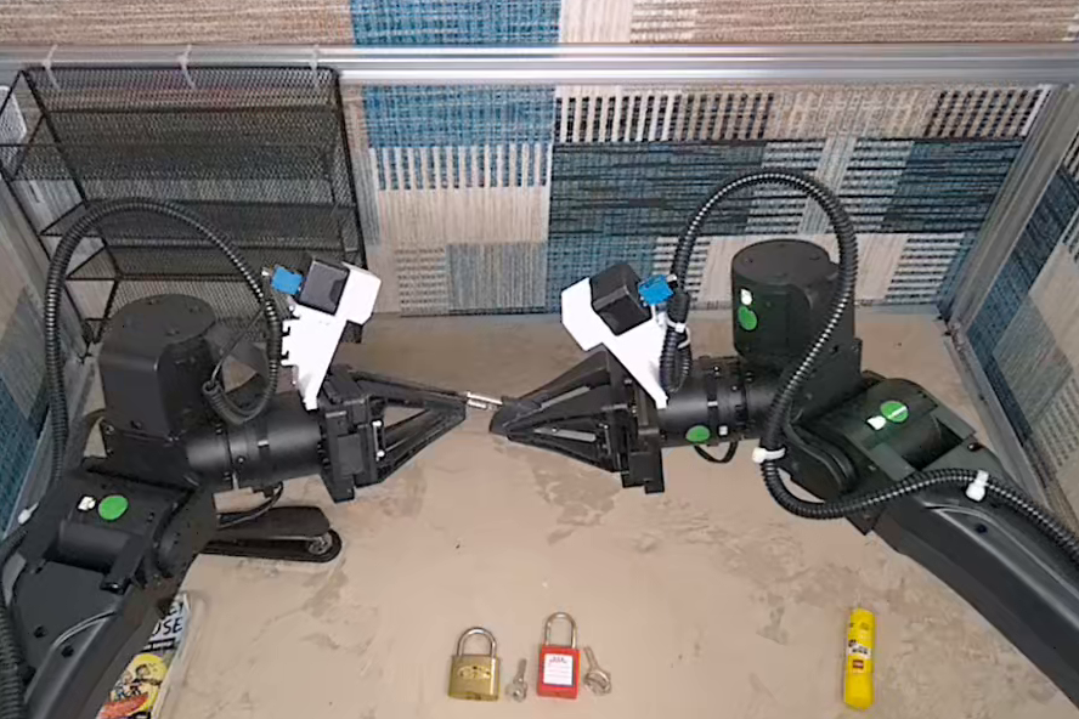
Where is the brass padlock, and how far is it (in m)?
(473, 675), 0.902 m
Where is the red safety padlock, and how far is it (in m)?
(558, 658), 0.905 m
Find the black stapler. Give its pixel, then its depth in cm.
(323, 544), 100.1 cm
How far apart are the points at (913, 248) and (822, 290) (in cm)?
80.8
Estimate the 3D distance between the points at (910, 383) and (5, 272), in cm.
101.0
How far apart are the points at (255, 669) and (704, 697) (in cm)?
44.6
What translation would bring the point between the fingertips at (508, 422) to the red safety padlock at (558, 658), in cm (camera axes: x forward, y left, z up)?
27.1, -5.6, -23.6
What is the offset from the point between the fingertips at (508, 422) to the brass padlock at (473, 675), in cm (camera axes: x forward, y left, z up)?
26.8, 2.8, -25.2
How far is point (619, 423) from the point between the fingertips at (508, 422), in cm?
8.2
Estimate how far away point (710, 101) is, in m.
1.052
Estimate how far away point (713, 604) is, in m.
0.975
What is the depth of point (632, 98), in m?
1.049
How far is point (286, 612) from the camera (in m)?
0.972
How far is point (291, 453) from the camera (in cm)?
57.4
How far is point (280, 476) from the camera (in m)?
0.580
